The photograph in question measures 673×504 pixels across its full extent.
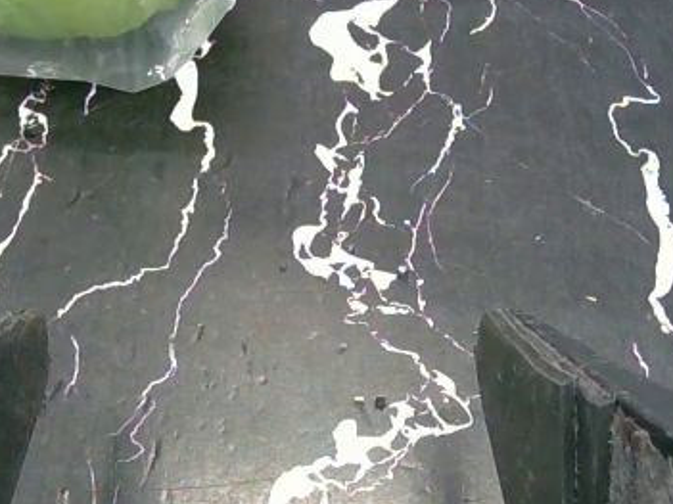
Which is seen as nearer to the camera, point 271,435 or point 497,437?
point 497,437

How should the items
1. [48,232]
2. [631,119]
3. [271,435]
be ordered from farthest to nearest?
1. [631,119]
2. [48,232]
3. [271,435]

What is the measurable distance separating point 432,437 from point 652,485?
109mm

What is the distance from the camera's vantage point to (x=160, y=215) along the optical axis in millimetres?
216

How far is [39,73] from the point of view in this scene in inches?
8.60

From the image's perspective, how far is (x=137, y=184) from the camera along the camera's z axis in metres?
0.221

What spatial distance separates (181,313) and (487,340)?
0.091 meters

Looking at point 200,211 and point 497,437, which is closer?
point 497,437

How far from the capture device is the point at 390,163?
0.225 metres

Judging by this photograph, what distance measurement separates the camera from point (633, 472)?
0.087 m

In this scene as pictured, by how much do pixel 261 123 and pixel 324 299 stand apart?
62 mm

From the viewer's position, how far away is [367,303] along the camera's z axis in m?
0.205

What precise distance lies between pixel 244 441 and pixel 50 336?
2.37 inches

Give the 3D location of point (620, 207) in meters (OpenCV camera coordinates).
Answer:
(0.081, -0.013, 0.220)

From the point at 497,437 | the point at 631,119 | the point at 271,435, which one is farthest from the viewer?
the point at 631,119

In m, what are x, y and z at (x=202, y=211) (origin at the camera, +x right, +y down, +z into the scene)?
(-0.039, -0.012, 0.217)

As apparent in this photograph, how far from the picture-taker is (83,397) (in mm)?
192

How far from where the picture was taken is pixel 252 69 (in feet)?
0.793

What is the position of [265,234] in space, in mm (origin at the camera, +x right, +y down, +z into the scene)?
(-20, -5, 214)

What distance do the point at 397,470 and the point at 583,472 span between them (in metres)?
0.089

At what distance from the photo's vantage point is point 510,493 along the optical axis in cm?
13.1

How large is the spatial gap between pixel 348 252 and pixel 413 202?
0.025m

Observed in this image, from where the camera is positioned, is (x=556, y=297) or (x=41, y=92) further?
(x=41, y=92)
